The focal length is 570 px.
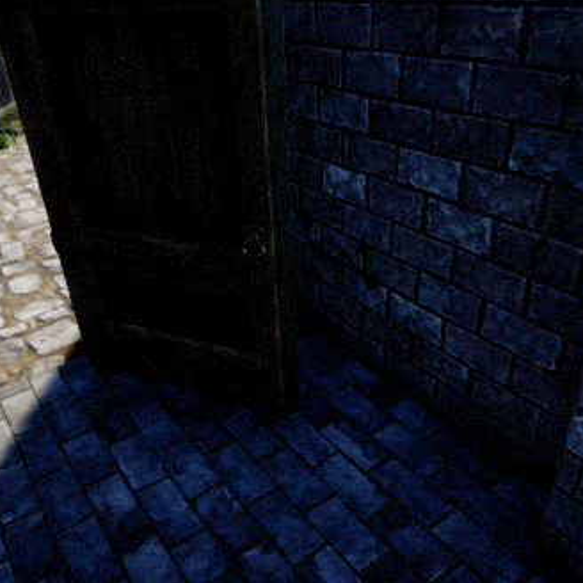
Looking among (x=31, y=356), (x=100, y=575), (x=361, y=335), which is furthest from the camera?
(x=31, y=356)

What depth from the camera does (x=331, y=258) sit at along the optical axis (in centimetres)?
333

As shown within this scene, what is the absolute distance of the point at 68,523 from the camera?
2.46 m

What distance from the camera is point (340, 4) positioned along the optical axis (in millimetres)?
2640

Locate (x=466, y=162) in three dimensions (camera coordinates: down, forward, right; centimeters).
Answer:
(-51, 235, 70)

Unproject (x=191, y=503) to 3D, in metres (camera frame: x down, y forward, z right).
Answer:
(0.97, 2.54, -0.46)

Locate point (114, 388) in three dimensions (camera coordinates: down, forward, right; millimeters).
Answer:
(578, 3290, -1048)

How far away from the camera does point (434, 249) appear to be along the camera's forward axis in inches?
104

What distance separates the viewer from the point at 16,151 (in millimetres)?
8169

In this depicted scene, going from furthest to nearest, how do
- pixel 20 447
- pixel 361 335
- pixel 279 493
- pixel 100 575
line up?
pixel 361 335
pixel 20 447
pixel 279 493
pixel 100 575

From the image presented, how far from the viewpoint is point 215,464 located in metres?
2.74

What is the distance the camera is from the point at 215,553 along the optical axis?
91.0 inches

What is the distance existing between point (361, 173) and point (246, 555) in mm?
1854

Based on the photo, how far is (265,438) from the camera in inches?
114

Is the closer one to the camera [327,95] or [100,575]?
[100,575]

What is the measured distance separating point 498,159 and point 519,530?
152 centimetres

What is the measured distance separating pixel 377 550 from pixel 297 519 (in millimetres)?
361

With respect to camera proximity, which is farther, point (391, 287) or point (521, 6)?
point (391, 287)

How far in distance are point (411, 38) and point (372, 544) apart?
2.08 metres

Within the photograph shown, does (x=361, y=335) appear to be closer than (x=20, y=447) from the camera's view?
No

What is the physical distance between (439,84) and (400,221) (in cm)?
66

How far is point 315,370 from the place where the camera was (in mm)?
3372

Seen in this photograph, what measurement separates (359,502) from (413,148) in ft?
5.21
